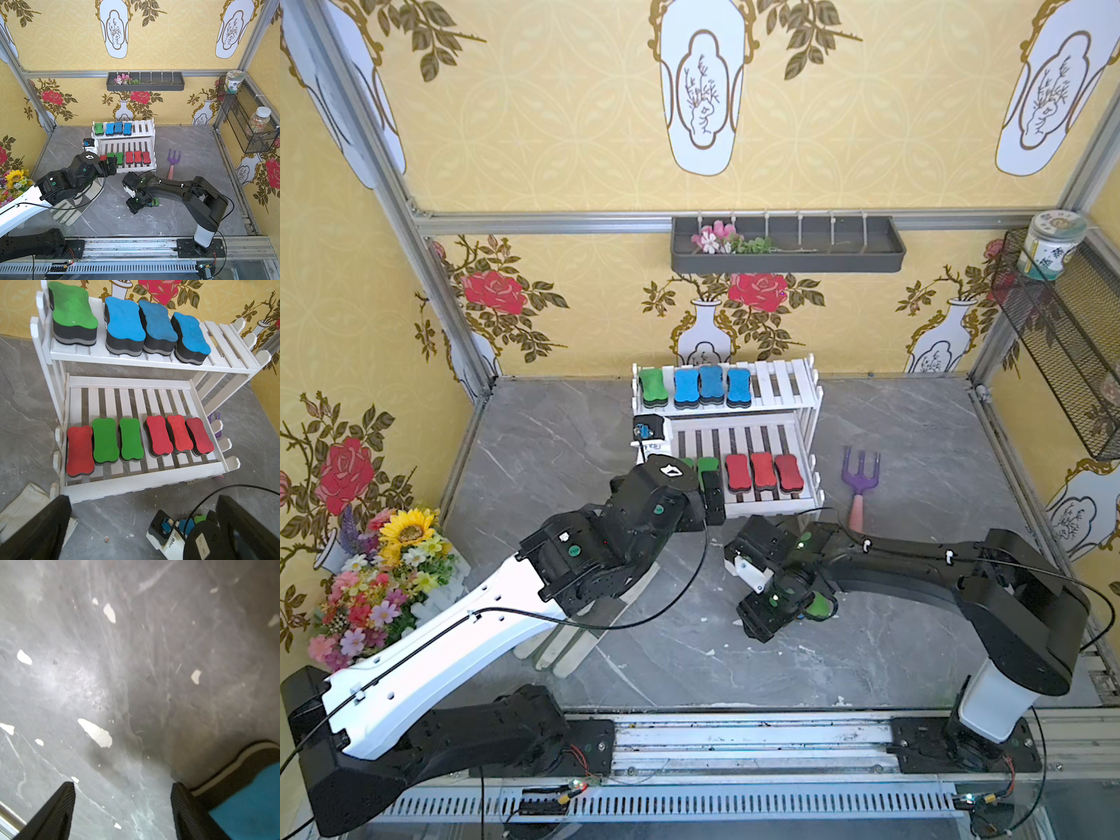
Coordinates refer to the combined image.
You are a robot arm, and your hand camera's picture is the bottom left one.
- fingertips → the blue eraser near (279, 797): 7.9 cm
